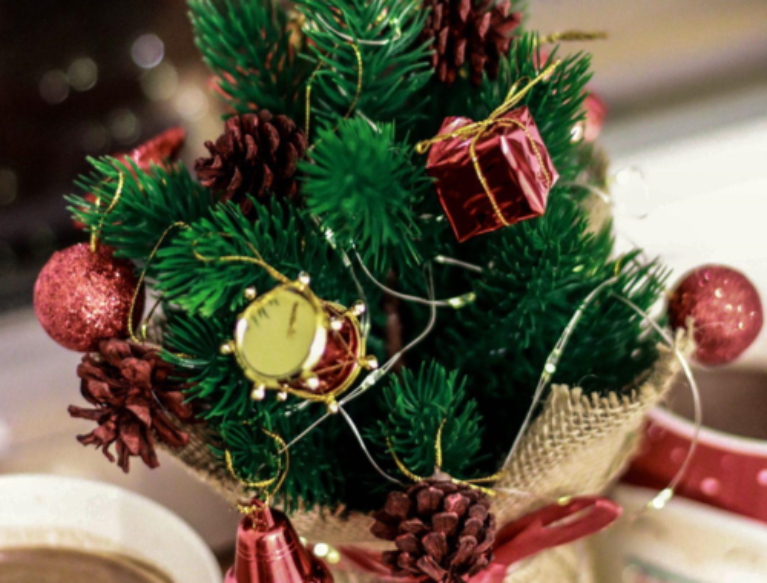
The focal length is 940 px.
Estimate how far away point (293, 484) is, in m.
0.285
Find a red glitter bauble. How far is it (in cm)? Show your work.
Position in the image: (86, 296)
Endpoints: (40, 321), (134, 272)
Span in pixels = sqrt((134 - 40)^2 + (321 - 272)^2) = 106 px
True span: about 3.0 cm
Distance = focal length * true span / span in pixels = 940 * 3.0 / 106 = 26.6 cm
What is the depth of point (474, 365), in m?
0.304
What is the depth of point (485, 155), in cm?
24.3
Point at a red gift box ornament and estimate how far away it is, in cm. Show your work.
Position in the image: (491, 166)
Endpoints: (456, 235), (556, 62)
Span in pixels = sqrt((556 - 456)^2 + (235 - 62)^2) = 200 px
True span: about 5.2 cm
Distance = focal length * true span / span in pixels = 940 * 5.2 / 200 = 24.4 cm
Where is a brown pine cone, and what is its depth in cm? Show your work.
Position in the image: (131, 402)
Endpoints: (103, 341), (158, 464)
Span in pixels = sqrt((158 - 103)^2 + (464 - 341)^2) = 135 px
True span: about 3.7 cm
Distance = focal length * true span / span in pixels = 940 * 3.7 / 135 = 25.8 cm
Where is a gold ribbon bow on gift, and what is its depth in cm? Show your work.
Position in the image: (493, 123)
Endpoints: (474, 169), (557, 60)
Span in pixels = sqrt((557 - 474)^2 + (169 - 60)^2) = 137 px
True span: about 3.7 cm
Distance = focal length * true span / span in pixels = 940 * 3.7 / 137 = 25.4 cm
